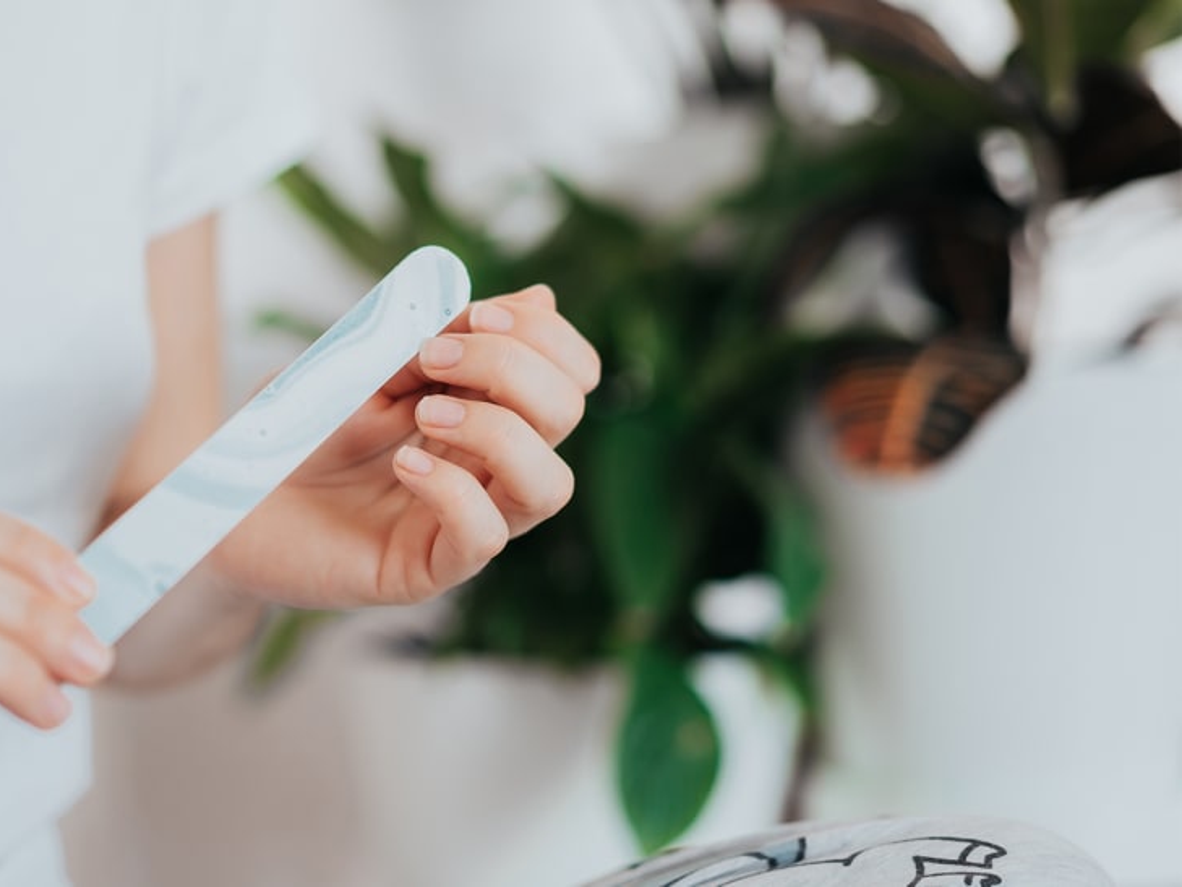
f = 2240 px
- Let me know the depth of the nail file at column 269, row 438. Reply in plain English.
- I'd estimate 55.5 cm.
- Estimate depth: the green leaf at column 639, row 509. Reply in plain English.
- Close to 106.4 cm.
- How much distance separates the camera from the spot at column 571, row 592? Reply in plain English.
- That's 119.9 cm.
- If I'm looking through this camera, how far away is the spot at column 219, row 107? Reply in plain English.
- Roughly 81.9 cm from the viewpoint.
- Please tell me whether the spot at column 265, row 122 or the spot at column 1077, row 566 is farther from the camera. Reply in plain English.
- Probably the spot at column 1077, row 566.
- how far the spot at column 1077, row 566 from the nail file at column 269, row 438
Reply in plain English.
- Around 52.0 cm.
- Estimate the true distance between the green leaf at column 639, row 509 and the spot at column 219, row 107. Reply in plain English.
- roughly 34.1 cm
